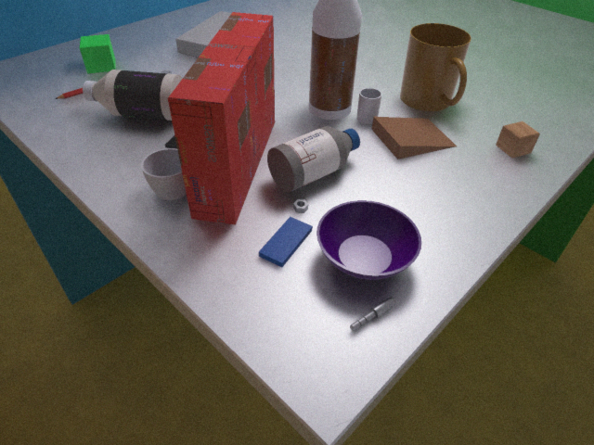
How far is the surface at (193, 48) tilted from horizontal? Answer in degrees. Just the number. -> 90
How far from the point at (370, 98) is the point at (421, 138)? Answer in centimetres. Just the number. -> 10
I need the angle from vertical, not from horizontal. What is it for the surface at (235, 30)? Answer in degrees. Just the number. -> 90
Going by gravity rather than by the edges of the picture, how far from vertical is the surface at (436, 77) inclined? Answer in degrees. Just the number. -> 2
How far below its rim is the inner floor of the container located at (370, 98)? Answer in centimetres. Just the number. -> 4
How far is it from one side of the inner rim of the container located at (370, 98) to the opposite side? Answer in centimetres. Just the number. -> 3
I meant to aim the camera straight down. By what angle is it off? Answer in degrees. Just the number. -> 46
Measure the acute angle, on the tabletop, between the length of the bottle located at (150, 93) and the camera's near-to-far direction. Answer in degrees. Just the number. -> 84
